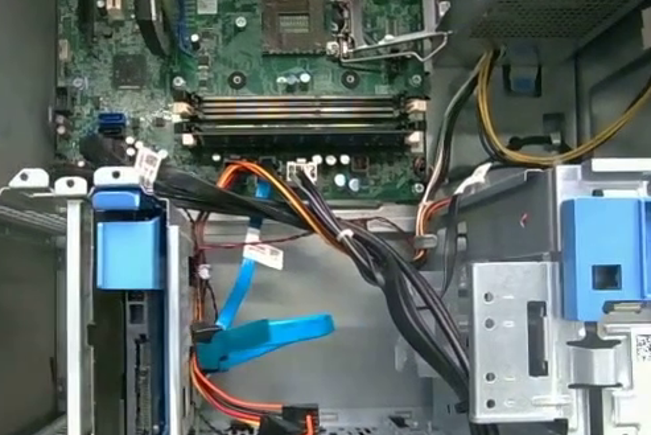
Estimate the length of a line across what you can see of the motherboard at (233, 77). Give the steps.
Actual size: about 24.3 cm
Opposite edges: (58, 77), (425, 77)
Size in pixels = 425 - 58 = 367 px
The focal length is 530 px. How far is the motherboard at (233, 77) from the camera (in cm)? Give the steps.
Distance = focal length * actual size / size in pixels = 530 * 24.3 / 367 = 35.1 cm
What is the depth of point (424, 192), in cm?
34.4
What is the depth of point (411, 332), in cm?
23.7
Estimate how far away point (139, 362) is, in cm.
20.7
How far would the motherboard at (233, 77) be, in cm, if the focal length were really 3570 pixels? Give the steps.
Distance = focal length * actual size / size in pixels = 3570 * 24.3 / 367 = 236.4 cm
